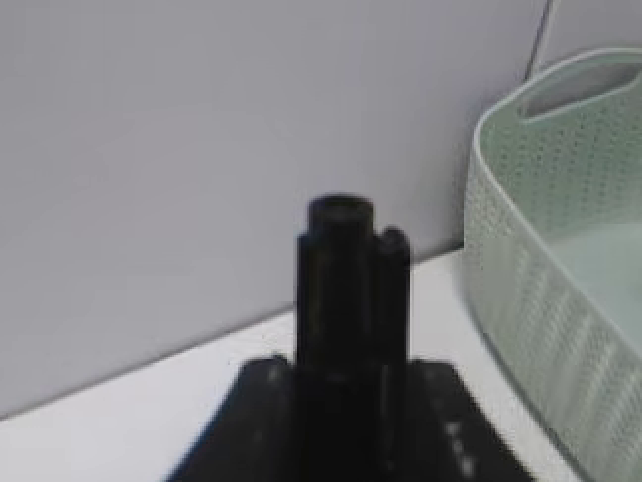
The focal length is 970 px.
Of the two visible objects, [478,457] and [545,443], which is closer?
[478,457]

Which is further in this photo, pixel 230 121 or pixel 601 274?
pixel 601 274

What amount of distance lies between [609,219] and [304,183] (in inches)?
6.65

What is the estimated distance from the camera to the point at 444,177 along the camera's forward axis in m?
0.41

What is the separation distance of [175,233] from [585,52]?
0.609ft

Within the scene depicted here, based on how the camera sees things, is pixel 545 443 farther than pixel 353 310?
Yes

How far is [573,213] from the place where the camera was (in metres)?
0.45

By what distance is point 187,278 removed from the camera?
377 millimetres

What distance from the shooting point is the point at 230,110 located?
0.33 metres

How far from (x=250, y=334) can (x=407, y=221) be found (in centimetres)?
8.3

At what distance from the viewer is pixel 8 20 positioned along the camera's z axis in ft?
0.86

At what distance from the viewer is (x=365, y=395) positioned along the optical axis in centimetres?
11.0

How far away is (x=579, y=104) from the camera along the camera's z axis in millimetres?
413

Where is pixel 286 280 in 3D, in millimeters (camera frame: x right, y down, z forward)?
(-14, 16, 408)

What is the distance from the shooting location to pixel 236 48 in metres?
0.31

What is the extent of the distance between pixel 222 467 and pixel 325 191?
0.29 m

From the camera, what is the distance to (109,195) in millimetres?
327

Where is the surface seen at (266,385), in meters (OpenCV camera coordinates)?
(-0.006, 0.016, 0.110)

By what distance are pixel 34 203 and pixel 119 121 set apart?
3.8cm

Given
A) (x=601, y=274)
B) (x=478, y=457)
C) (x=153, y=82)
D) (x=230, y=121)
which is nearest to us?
(x=478, y=457)

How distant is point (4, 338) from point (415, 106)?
0.17m

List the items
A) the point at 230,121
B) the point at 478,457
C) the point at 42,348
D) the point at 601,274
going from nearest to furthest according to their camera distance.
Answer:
the point at 478,457
the point at 230,121
the point at 42,348
the point at 601,274

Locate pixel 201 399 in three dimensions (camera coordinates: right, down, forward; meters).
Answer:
(-0.047, 0.062, 0.387)
